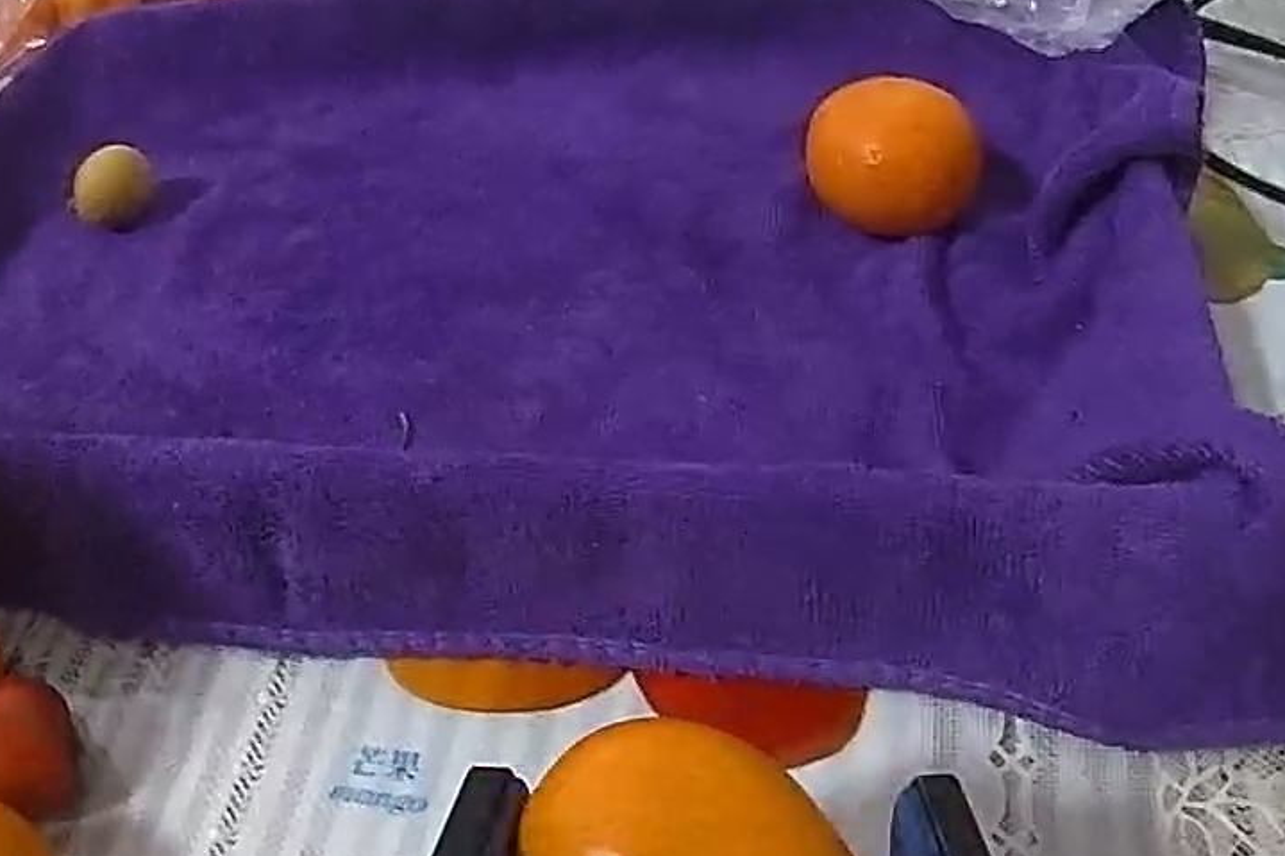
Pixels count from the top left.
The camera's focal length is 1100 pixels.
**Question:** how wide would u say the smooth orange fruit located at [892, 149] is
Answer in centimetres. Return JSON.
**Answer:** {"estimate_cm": 3.9}

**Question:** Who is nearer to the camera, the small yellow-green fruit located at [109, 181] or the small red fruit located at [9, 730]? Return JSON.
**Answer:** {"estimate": "small red fruit"}

